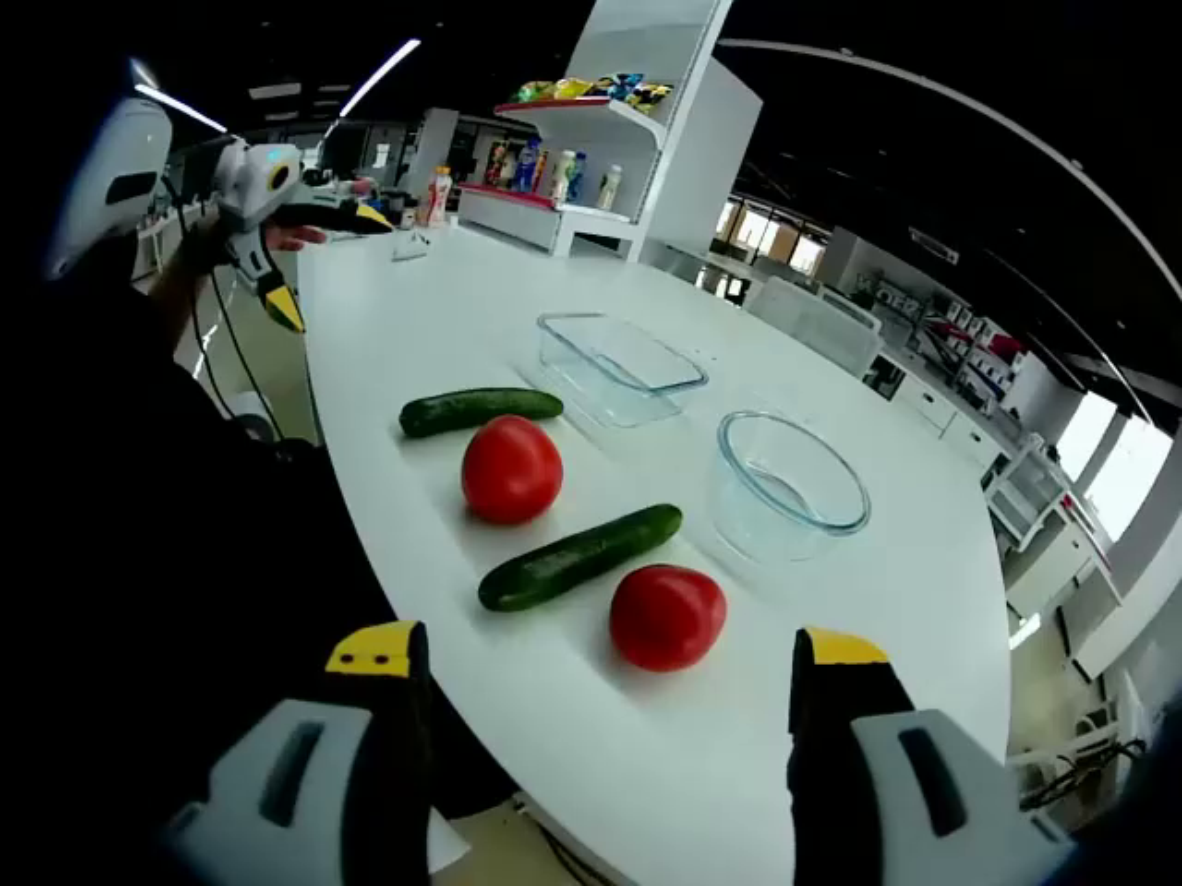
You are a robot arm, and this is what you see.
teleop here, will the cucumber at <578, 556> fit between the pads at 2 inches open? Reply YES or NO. YES
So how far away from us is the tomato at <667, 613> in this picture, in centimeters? 18.9 centimeters
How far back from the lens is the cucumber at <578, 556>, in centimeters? 23.1 centimeters
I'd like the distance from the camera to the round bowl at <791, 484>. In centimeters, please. 40.7 centimeters
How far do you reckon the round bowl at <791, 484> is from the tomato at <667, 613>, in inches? 11.0 inches
